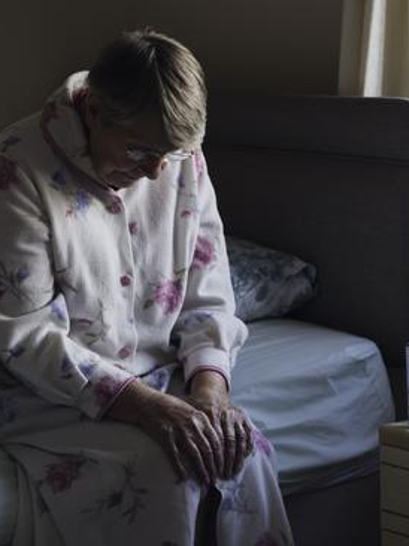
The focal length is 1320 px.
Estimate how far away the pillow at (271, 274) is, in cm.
260.9
